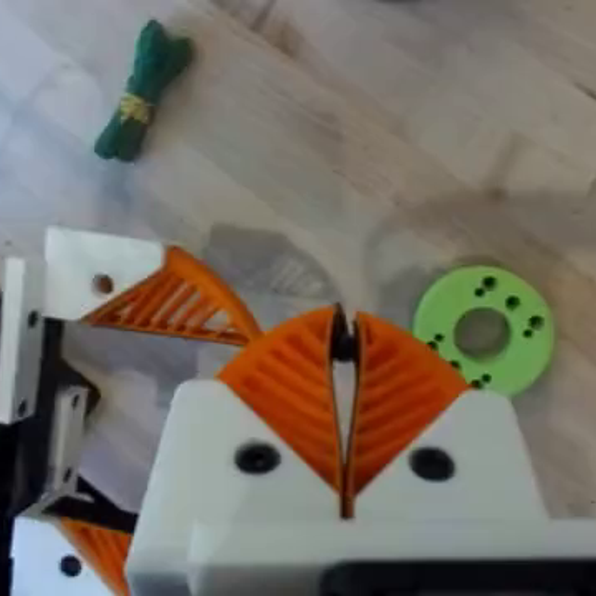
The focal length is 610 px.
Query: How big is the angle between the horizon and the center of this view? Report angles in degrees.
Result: 75
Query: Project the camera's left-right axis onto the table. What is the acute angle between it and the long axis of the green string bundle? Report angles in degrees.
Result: 65
